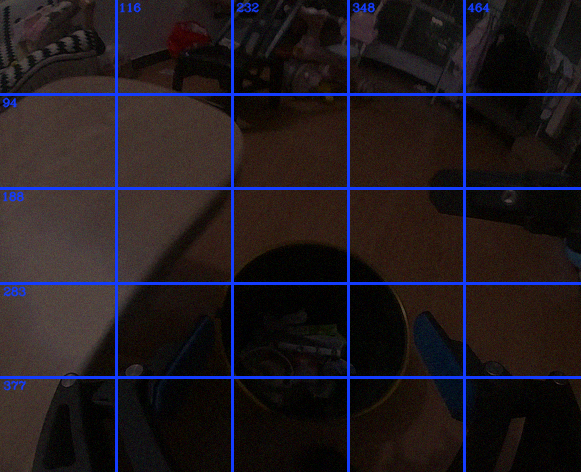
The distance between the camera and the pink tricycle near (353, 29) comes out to 1230 mm.
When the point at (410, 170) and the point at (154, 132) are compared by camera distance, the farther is the point at (410, 170).
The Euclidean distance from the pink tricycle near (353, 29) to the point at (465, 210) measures 1734 mm.
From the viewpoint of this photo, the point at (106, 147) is 155 mm away.
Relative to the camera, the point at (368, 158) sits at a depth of 1030 mm.
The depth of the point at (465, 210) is 88 mm.
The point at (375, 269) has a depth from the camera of 362 mm.
